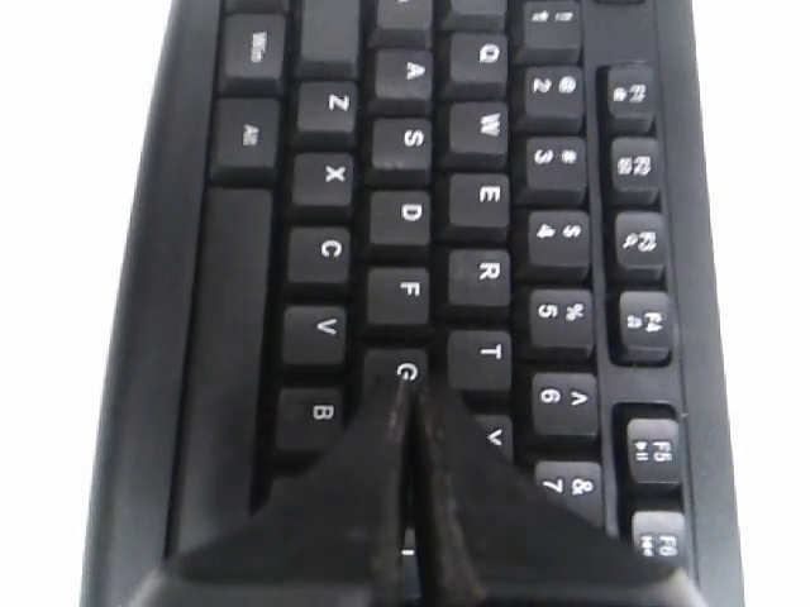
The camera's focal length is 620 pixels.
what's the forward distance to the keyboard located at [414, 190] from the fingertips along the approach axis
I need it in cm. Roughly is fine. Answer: 5
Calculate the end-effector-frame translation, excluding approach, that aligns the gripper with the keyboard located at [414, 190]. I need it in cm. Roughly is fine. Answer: right: 0, up: 4
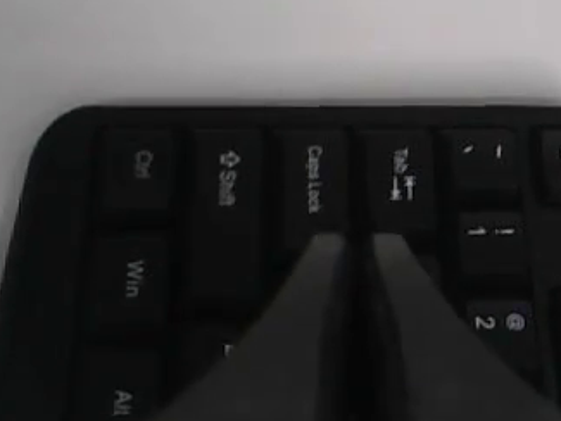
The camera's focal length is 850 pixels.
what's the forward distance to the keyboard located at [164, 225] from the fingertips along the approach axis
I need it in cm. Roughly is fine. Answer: 6
